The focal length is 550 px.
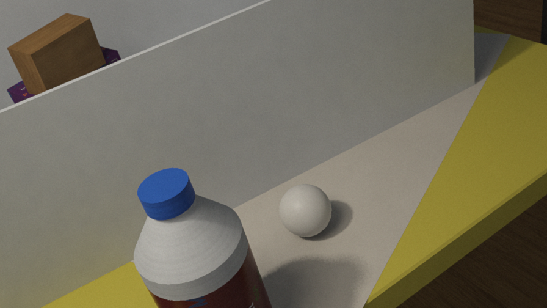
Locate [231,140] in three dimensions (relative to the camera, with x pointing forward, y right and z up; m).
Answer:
(0.474, -0.036, 0.011)

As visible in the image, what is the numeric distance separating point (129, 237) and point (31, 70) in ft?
0.79

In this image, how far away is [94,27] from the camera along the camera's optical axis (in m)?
0.77

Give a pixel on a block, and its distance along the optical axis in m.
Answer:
(57, 53), 0.599 m

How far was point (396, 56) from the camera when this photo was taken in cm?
51.4

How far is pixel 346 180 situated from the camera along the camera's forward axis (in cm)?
50.4

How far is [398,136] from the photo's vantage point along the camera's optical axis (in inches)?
21.19

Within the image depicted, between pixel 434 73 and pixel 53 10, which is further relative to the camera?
pixel 53 10

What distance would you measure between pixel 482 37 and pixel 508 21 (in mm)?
1455

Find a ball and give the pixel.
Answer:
(305, 210)

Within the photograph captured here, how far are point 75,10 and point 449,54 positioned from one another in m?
0.49

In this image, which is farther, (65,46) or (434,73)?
(65,46)

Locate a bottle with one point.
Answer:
[194,249]

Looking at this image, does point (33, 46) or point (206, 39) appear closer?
point (206, 39)

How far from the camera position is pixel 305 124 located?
0.50 metres

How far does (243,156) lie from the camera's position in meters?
0.49

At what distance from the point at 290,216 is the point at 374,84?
162 millimetres

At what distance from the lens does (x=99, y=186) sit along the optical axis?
1.438 ft

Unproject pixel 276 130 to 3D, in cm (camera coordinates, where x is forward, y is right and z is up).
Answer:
(49.1, 0.3, 2.1)

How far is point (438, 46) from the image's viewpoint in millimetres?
532
